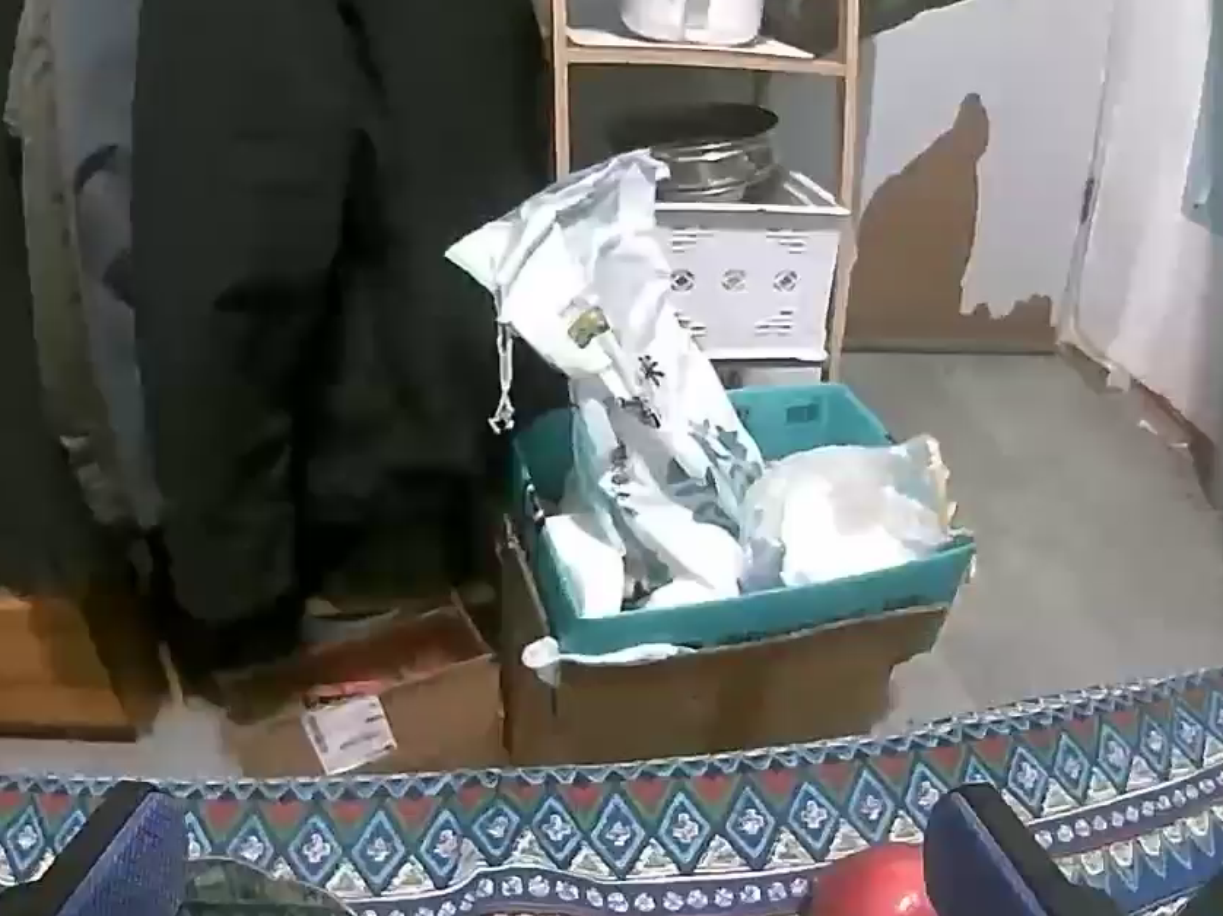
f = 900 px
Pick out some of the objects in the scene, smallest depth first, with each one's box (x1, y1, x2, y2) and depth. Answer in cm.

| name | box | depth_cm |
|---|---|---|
| white plastic bag | [448, 152, 765, 597] | 63.5 |
| white plastic bag | [744, 435, 953, 588] | 70.3 |
| cardboard box | [498, 521, 949, 766] | 72.2 |
| cardboard box | [216, 601, 505, 777] | 82.9 |
| white storage basket | [657, 174, 848, 363] | 83.6 |
| teal plastic basket | [511, 384, 973, 655] | 86.8 |

